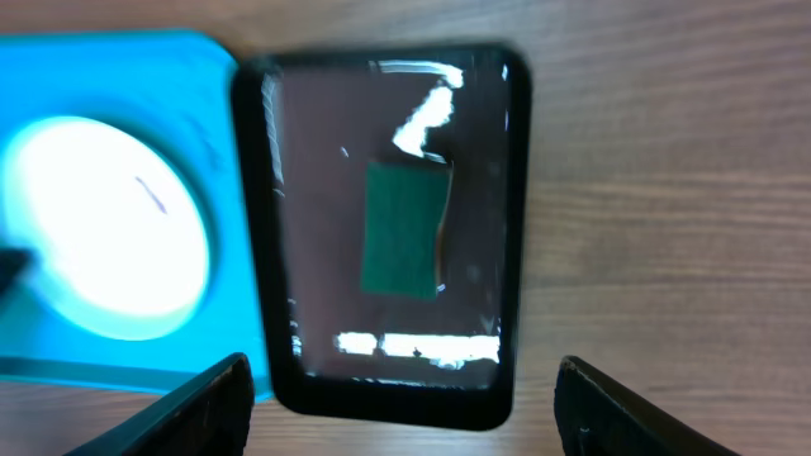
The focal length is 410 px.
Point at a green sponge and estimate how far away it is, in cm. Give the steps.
Position in the image: (407, 189)
Edges: (399, 294), (409, 166)
Apparent span = √((409 − 399)² + (294 − 166)²) = 128 px
True span ≈ 8.9 cm
Depth = focal length × true span / apparent span = 410 × 8.9 / 128 = 28.5 cm
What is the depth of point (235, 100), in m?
0.282
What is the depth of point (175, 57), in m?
0.288
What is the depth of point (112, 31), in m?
0.291
